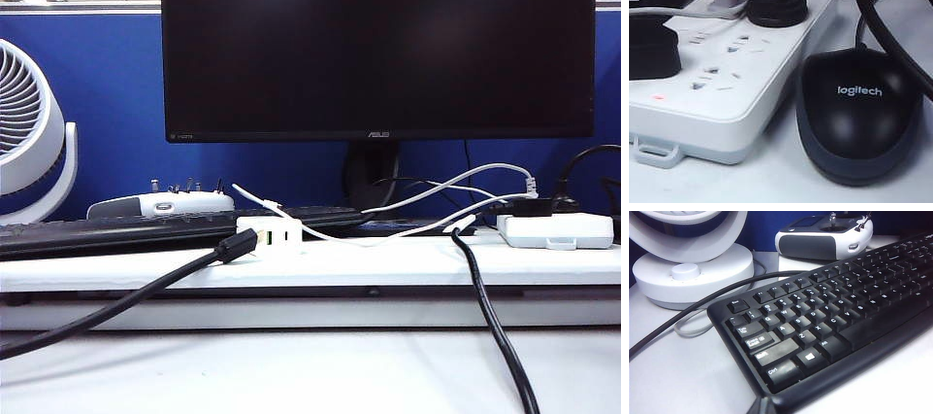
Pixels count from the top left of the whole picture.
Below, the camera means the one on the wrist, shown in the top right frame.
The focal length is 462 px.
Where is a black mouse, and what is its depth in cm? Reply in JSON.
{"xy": [857, 117], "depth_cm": 19.9}
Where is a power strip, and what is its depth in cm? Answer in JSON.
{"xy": [718, 78], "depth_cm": 23.1}
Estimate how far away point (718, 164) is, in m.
0.219
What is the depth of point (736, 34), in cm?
27.2
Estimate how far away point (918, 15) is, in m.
0.352
